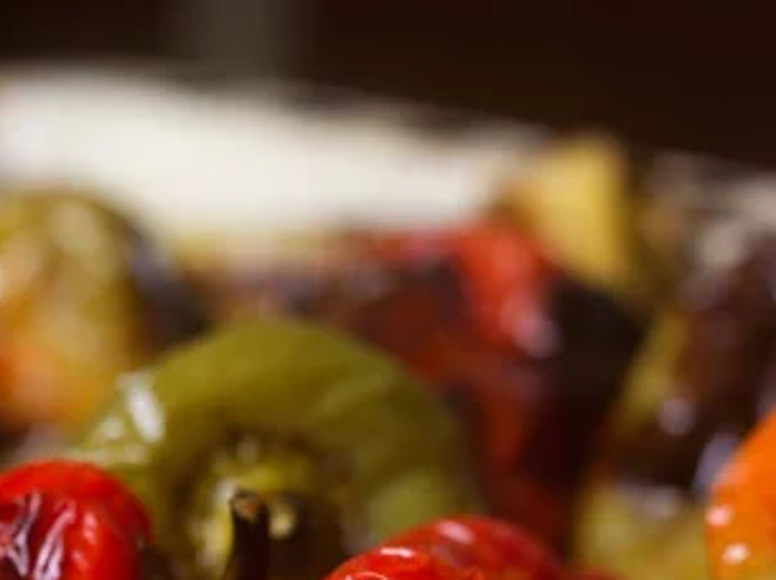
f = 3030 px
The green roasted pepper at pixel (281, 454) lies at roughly 0.35 m from the camera.
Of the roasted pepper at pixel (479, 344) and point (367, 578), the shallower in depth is point (367, 578).
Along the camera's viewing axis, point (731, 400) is 0.40 m out.
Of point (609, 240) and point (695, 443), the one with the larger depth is point (609, 240).
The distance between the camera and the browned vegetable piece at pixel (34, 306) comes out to 0.43 m.
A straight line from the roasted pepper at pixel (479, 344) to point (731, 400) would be 0.04 m long.
